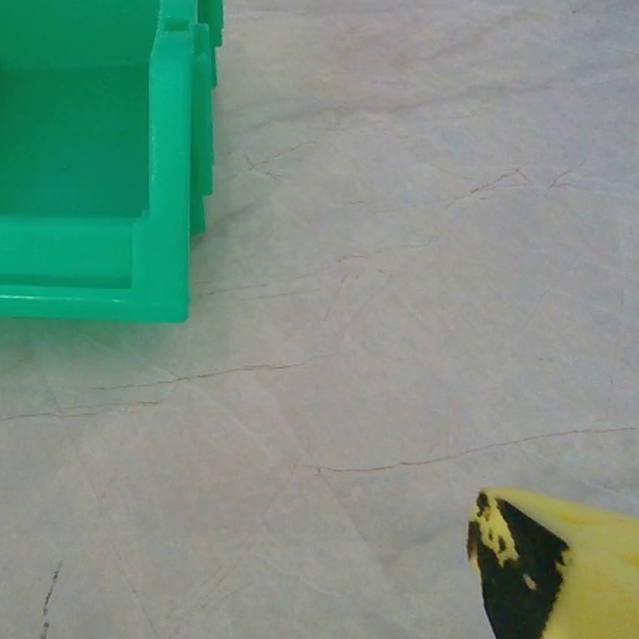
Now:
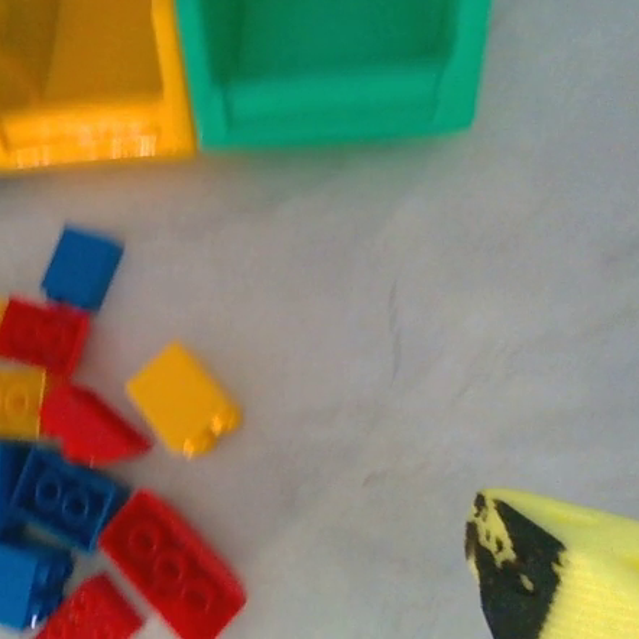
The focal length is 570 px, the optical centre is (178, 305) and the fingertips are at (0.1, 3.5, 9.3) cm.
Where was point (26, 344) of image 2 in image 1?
out of view
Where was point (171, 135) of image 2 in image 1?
out of view
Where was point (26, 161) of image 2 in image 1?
out of view
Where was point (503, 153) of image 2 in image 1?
[247, 371]
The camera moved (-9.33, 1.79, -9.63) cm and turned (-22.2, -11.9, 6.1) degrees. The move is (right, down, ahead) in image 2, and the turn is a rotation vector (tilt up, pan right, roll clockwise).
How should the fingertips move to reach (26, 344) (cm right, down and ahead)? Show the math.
Match in image 1: out of view, so can't triangulate
Depth ≈ 29.0 cm
Right of the camera = (x − centre x) × depth / focal length = (26 − 178) × 29.0 / 570 = -7.7 cm
Down from the camera = (y − centre y) × depth / focal length = (344 − 305) × 29.0 / 570 = 2.0 cm
Offset = (right, down, depth) − fingertips = (-7.7, 2.0, 29.0) − (0.1, 3.5, 9.3) = (-7.8, -1.5, 19.7) cm
Between the fingers? no
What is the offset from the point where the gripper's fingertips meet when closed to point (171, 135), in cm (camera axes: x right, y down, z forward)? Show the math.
Match in image 1: out of view, so can't triangulate
Depth ≈ 27.4 cm
Right of the camera = (x − centre x) × depth / focal length = (171 − 178) × 27.4 / 570 = -0.3 cm
Down from the camera = (y − centre y) × depth / focal length = (135 − 305) × 27.4 / 570 = -8.2 cm
Offset = (right, down, depth) − fingertips = (-0.3, -8.2, 27.4) − (0.1, 3.5, 9.3) = (-0.4, -11.7, 18.1) cm
Between the fingers? no
